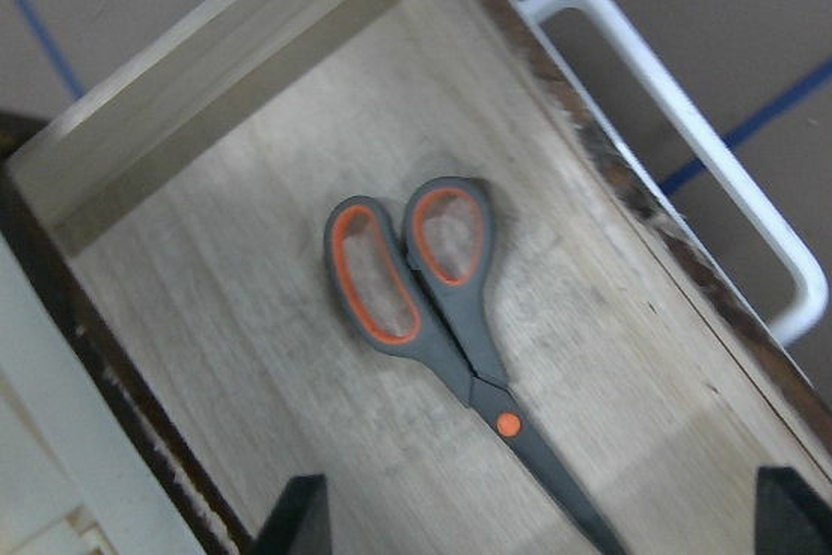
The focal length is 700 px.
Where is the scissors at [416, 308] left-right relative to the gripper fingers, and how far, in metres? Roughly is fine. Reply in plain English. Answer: To line the gripper up with the scissors at [416, 308], it needs to move 0.04 m left.
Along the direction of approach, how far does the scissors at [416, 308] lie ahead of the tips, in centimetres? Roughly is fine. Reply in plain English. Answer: To be level with the scissors at [416, 308], the gripper must still advance 14 cm.
